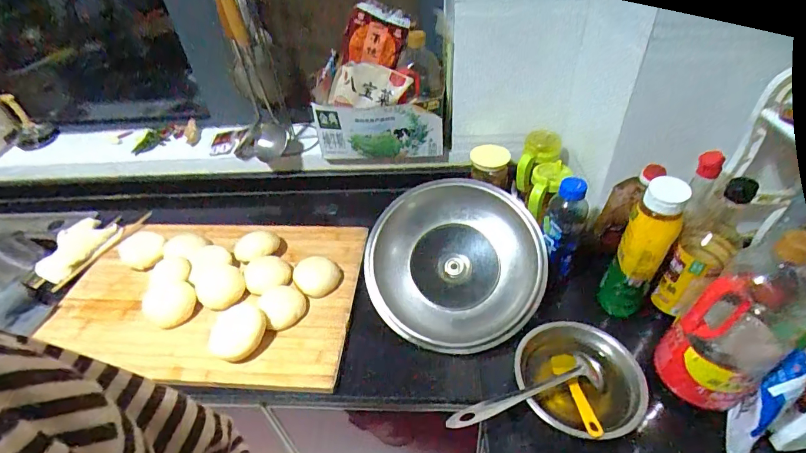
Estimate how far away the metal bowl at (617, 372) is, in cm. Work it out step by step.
Endpoints: (515, 380), (646, 380)
Physical span ≈ 18.2 cm
Span in the image = 646 - 515 = 131 px
Focal length ≈ 420 px
Depth = focal length * physical span / span in the image = 420 * 18.2 / 131 = 58.4 cm
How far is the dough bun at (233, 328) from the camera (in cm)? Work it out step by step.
Endpoints: (239, 303), (239, 362)
Physical span ≈ 9.6 cm
Span in the image = 362 - 303 = 59 px
Depth = focal length * physical span / span in the image = 420 * 9.6 / 59 = 68.3 cm
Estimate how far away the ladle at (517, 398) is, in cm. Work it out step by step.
Endpoints: (446, 420), (602, 374)
Physical span ≈ 21.6 cm
Span in the image = sqrt((602 - 446)^2 + (420 - 374)^2) = 163 px
Depth = focal length * physical span / span in the image = 420 * 21.6 / 163 = 55.7 cm
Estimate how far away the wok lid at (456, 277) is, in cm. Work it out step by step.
Endpoints: (363, 266), (548, 266)
Physical span ≈ 32.2 cm
Span in the image = 548 - 363 = 185 px
Depth = focal length * physical span / span in the image = 420 * 32.2 / 185 = 73.1 cm
